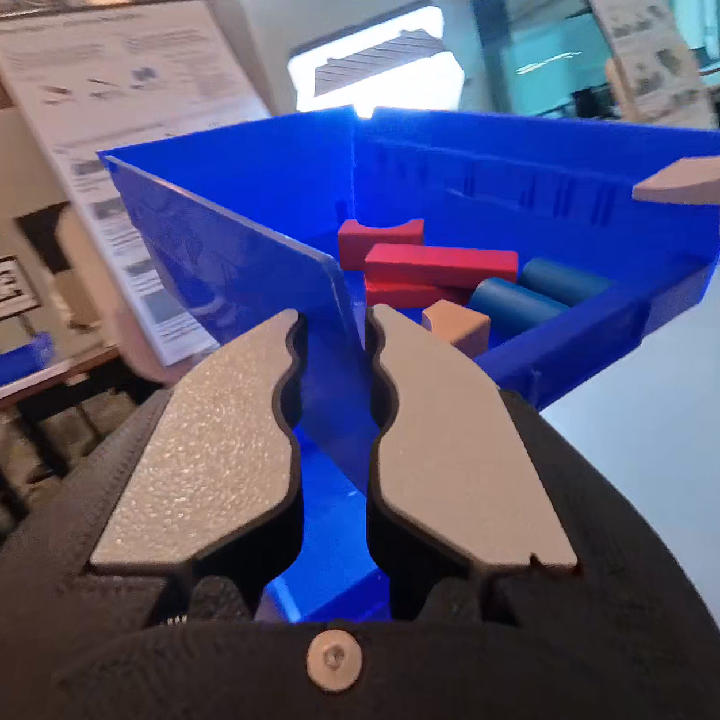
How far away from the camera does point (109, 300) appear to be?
50.7 cm

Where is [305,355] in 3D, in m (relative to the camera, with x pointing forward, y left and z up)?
(0.125, 0.016, 0.002)

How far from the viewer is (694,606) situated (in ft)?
0.205

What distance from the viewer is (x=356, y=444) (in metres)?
0.158

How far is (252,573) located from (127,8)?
748 mm

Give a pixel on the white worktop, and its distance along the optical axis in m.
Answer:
[681,479], 0.382 m

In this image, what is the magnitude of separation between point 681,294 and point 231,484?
0.221m

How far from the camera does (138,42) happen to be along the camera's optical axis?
56.2 centimetres

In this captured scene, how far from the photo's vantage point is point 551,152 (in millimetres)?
270

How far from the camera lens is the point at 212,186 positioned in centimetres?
33.7

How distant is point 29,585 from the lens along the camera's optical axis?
0.059 meters

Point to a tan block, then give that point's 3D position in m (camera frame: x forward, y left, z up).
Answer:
(458, 324), at (0.213, -0.043, 0.017)

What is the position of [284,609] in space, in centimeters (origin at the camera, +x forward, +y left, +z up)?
(33.2, 5.6, -17.6)

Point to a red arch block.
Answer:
(380, 237)

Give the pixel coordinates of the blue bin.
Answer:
(532, 174)

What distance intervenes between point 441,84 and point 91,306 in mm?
1529

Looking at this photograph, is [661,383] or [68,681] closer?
[68,681]

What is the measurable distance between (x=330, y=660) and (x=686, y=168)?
251 millimetres

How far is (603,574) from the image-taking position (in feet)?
0.214
